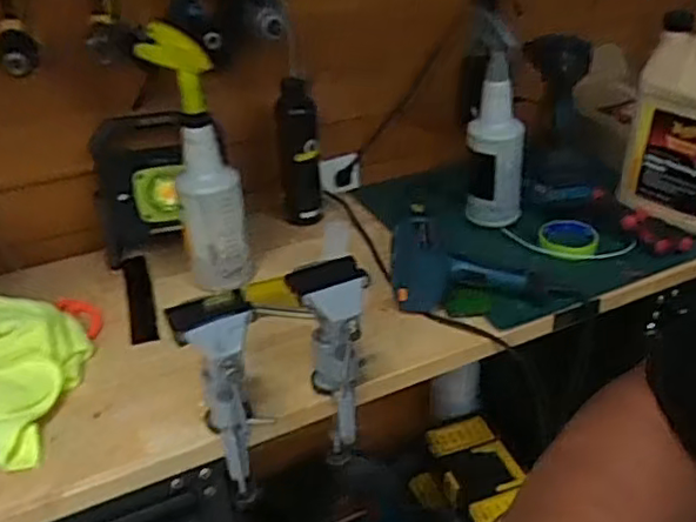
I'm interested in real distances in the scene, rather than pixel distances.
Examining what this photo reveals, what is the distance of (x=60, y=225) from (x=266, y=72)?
384 millimetres

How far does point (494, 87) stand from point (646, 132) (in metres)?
0.247

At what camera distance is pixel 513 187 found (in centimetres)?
103.5

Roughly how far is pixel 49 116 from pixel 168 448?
521mm

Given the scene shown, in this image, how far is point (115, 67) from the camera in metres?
0.897

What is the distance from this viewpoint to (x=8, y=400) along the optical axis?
78.6 centimetres

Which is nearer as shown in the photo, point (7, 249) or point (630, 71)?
point (7, 249)

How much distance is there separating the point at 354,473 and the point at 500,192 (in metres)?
0.653

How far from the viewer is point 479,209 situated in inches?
41.72

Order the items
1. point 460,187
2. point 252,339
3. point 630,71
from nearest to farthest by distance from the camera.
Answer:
point 252,339 < point 460,187 < point 630,71

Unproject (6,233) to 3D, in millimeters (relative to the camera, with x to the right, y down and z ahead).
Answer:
(-484, -38, 1055)

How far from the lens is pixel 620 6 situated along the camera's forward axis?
1.276m

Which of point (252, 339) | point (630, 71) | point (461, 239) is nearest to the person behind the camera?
point (252, 339)

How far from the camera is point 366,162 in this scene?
1243 mm

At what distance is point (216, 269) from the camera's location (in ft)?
3.113

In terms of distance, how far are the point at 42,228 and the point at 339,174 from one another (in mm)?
462

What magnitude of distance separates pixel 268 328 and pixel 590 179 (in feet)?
1.773

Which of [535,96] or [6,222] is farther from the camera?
[535,96]

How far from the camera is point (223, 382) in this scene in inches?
28.05

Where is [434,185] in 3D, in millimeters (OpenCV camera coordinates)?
(139, -121, 1134)

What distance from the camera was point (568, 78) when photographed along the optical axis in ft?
3.405

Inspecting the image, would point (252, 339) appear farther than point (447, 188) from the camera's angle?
No

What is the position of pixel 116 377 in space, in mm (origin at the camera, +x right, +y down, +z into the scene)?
(-268, 137, 846)
